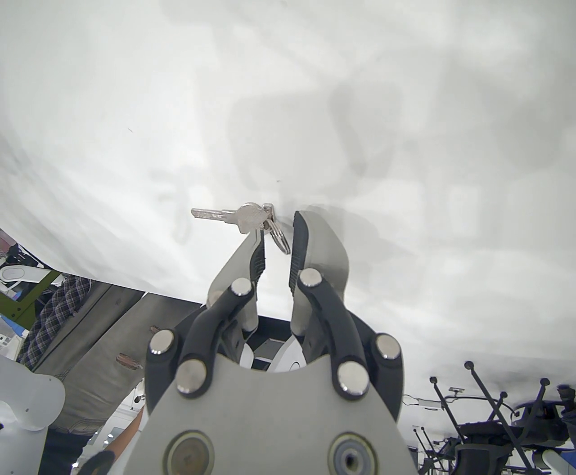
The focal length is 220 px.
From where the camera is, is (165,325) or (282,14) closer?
(282,14)

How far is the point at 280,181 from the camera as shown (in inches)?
4.36

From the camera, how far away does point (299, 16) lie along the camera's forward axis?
0.063 m

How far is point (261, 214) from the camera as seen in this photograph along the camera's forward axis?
0.133 m

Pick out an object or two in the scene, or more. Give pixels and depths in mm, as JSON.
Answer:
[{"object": "worktop", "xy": [405, 135], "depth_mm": 76}, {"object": "key", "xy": [235, 217], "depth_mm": 143}]

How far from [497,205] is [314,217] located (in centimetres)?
7.8

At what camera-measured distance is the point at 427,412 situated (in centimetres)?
217.0

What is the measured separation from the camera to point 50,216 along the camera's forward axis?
0.267m

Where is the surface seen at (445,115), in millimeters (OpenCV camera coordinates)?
(57, -39, 67)

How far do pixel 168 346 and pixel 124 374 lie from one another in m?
0.838

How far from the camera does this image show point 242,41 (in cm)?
7.3

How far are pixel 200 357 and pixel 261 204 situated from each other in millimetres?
85

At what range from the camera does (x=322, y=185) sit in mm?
104

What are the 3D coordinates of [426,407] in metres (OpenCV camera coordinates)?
(1.611, 1.879, 2.080)

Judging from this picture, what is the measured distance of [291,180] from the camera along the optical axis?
109 mm

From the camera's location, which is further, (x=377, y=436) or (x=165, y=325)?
(x=165, y=325)

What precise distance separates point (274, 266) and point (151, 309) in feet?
2.495

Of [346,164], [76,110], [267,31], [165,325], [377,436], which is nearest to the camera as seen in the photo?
[377,436]
